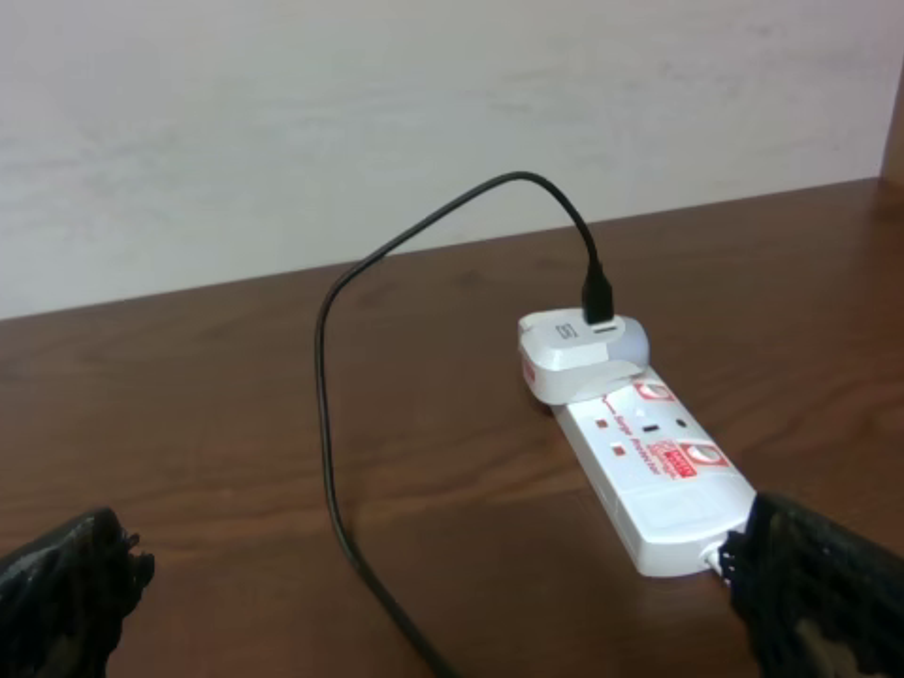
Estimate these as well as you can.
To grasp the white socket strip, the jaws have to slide right.
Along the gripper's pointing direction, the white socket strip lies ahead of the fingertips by 6.1 in.
